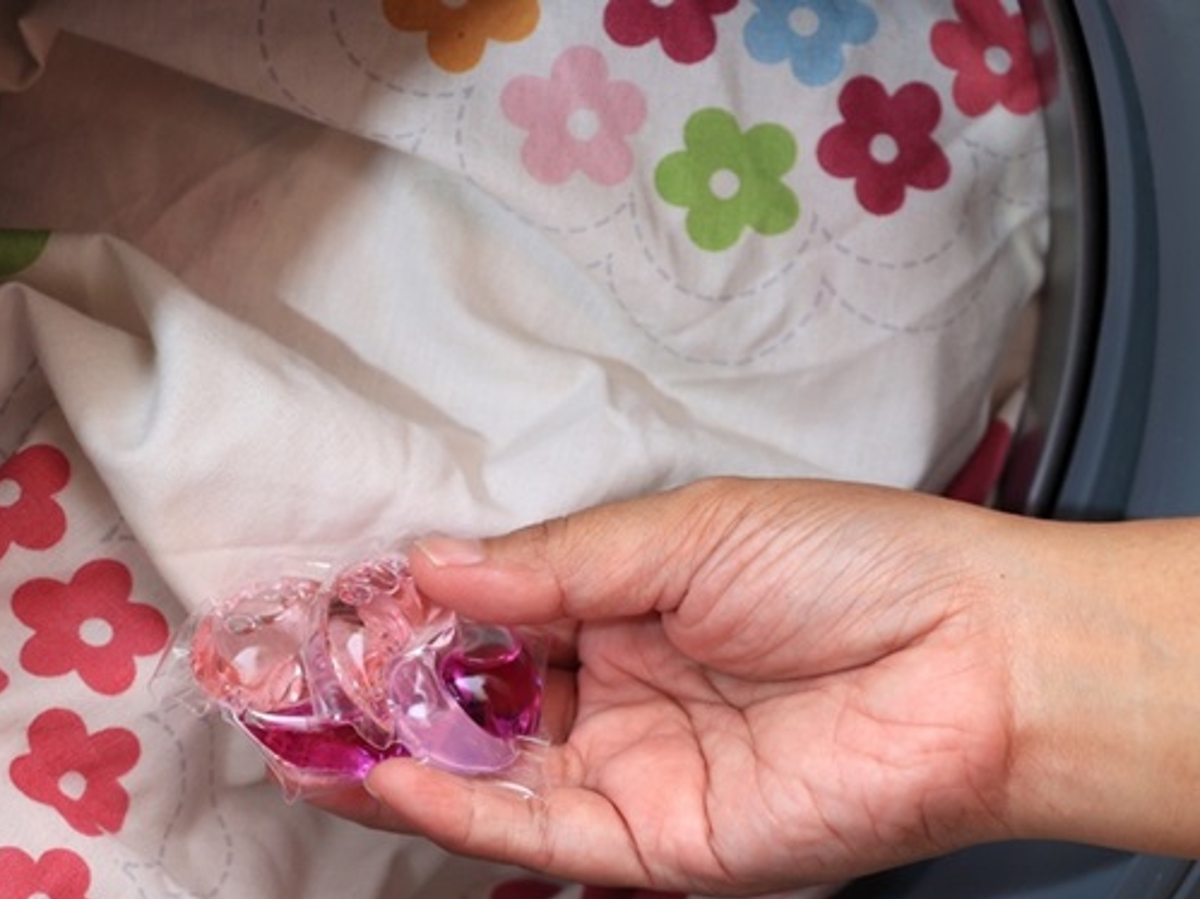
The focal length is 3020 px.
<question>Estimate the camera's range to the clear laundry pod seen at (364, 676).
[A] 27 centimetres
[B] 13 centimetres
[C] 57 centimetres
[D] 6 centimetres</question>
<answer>[C] 57 centimetres</answer>
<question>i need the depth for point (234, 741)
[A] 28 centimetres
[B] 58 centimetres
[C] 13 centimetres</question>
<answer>[B] 58 centimetres</answer>
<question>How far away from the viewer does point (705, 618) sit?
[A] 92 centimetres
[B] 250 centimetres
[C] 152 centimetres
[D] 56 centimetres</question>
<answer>[D] 56 centimetres</answer>
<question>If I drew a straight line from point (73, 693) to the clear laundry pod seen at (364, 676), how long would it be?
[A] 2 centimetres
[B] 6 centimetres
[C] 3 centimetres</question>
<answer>[B] 6 centimetres</answer>
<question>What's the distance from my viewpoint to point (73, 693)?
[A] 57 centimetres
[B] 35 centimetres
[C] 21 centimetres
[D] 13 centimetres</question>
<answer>[A] 57 centimetres</answer>
